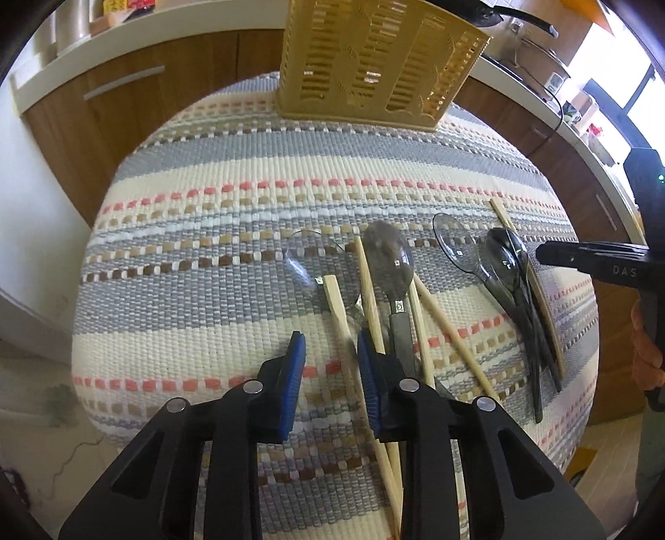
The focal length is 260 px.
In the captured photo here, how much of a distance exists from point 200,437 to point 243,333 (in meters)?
0.07

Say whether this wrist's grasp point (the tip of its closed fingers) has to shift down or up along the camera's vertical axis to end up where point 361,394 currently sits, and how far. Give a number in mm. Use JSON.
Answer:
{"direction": "down", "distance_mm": 28}

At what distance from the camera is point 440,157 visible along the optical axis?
0.23 meters

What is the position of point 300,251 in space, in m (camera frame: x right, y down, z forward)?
(-0.019, -0.014, 0.151)

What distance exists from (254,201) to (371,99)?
0.15 meters

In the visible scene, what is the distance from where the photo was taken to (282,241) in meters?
0.15

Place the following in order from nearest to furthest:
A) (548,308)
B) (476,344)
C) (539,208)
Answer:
(476,344), (548,308), (539,208)

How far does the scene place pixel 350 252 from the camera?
158 mm

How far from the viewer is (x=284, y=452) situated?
105 millimetres

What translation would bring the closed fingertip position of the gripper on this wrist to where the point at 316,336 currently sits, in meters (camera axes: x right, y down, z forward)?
(-0.008, -0.002, 0.003)

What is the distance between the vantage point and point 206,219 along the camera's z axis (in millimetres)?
147

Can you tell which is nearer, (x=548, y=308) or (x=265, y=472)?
(x=265, y=472)

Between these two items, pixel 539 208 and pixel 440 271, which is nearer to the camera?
pixel 440 271

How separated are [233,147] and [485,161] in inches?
11.16

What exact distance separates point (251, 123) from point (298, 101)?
4.6 centimetres

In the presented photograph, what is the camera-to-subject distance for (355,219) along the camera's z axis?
0.17 metres

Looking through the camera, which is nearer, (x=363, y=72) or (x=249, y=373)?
(x=249, y=373)

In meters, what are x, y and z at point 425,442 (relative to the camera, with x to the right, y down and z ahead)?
(0.025, 0.044, 0.053)

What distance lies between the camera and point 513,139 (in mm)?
501

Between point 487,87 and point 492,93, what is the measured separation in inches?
1.24

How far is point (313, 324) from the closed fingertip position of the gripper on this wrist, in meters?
0.01

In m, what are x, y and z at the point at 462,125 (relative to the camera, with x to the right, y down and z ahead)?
(0.186, -0.214, 0.282)

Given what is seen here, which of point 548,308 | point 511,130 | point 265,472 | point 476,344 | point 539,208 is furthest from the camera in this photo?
point 511,130

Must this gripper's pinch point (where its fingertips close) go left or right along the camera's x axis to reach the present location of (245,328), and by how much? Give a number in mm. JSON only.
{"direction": "left", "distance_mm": 46}

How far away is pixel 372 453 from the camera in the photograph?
112mm

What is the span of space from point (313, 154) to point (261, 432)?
0.19 meters

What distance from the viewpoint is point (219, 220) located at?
0.15 metres
